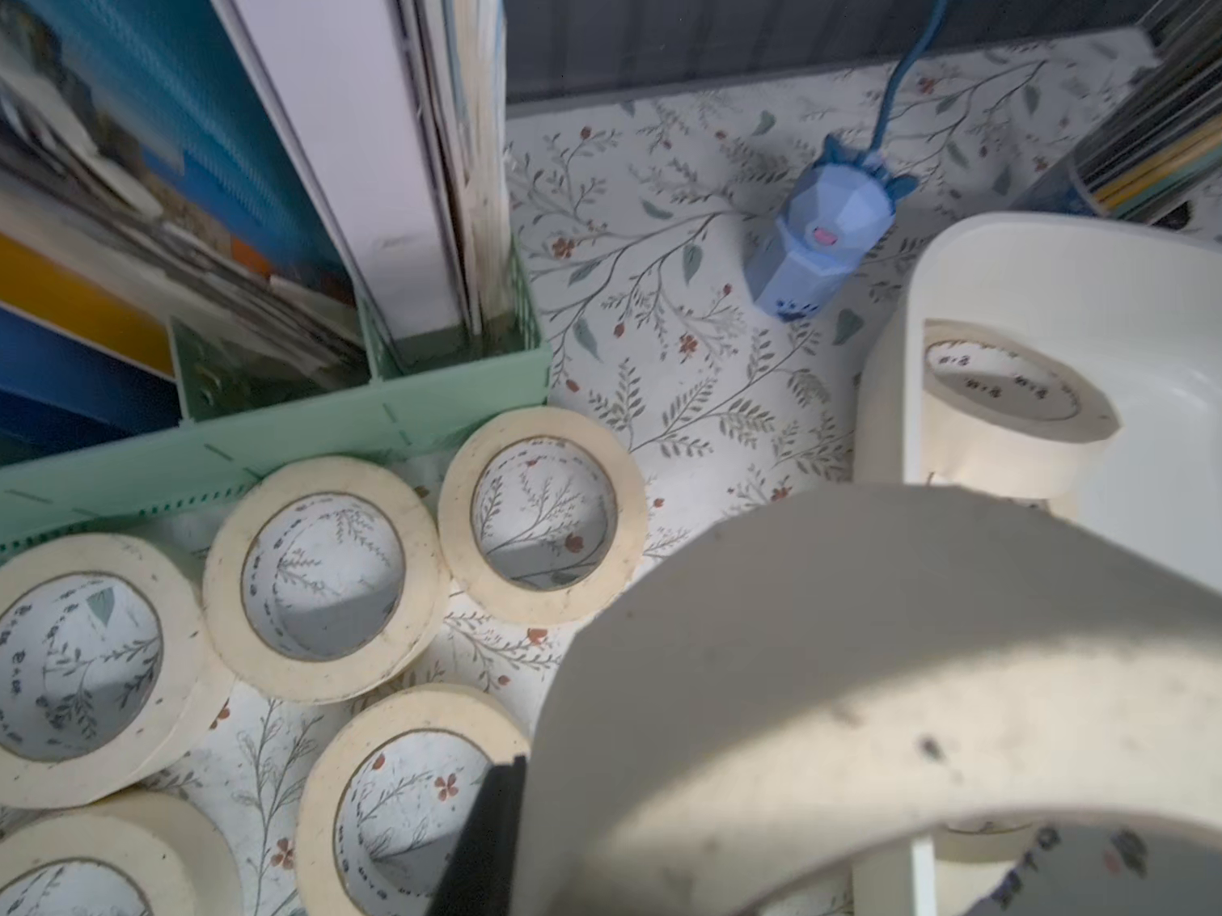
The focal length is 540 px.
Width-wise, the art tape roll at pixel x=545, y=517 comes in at eleven centimetres.
